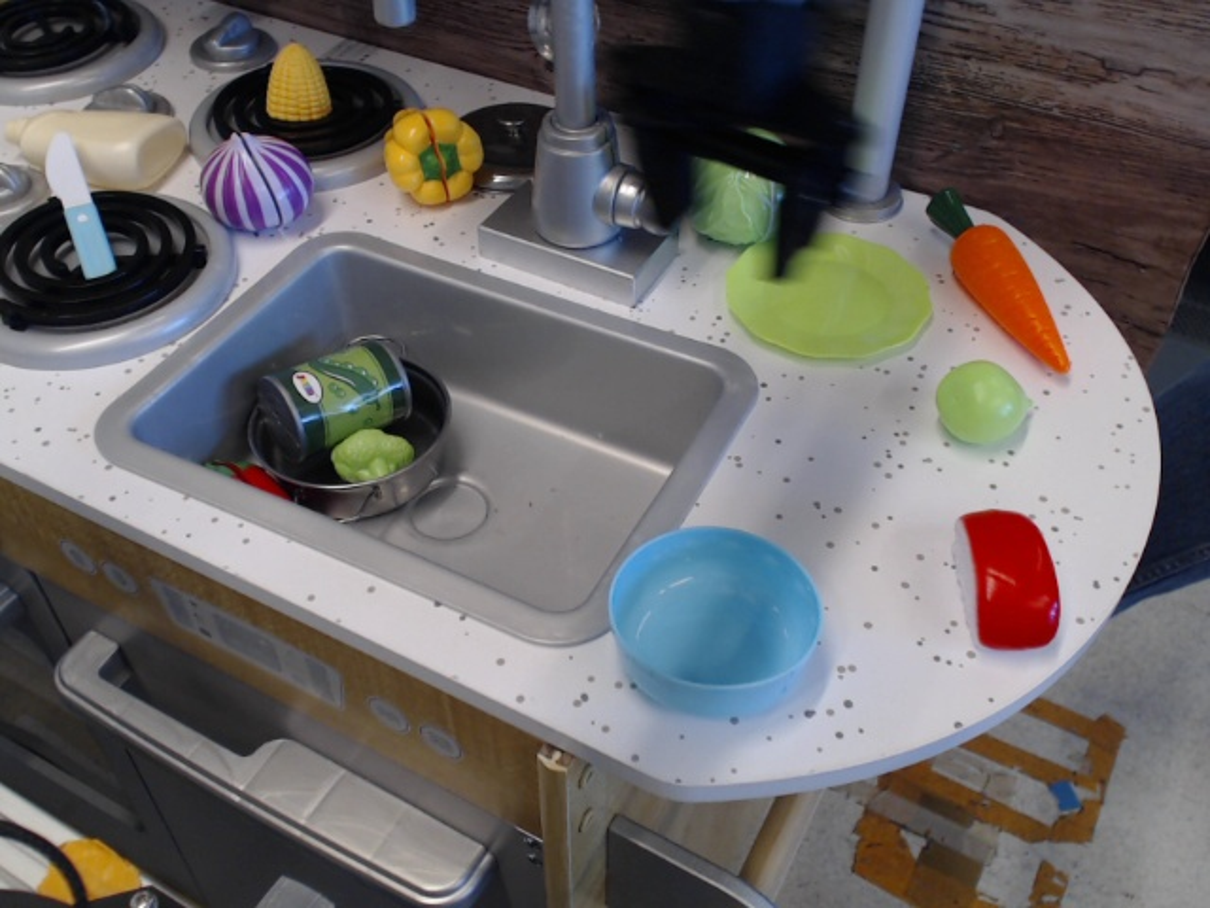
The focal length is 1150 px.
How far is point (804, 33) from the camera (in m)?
0.399
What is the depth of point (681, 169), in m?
0.454
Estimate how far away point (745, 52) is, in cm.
37.2
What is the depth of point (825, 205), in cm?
42.2
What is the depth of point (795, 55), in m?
0.400
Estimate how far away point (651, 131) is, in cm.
42.3
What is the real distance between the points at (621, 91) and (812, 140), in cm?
7.8
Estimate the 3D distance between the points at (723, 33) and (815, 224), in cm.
8.7
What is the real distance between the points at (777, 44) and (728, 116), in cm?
2.8
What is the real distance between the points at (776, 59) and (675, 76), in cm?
3.8
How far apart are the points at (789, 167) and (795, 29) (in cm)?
4.7
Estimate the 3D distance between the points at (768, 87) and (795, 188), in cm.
3.6
